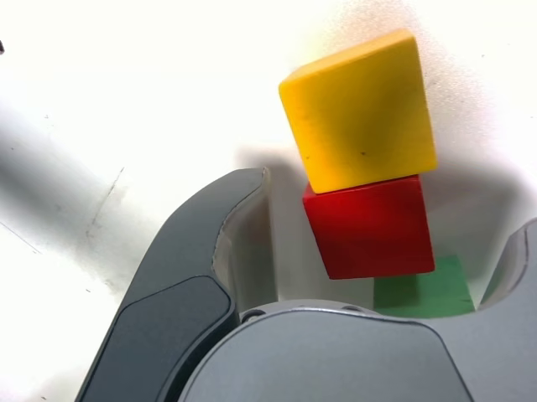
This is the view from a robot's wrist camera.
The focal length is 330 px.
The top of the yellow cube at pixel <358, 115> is thirty-nine millimetres above the table.
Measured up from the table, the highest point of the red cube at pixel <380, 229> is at thirty-nine millimetres.
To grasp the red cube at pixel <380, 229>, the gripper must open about thirty-nine millimetres.
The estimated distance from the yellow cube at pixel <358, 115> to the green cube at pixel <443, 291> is eighty-nine millimetres.
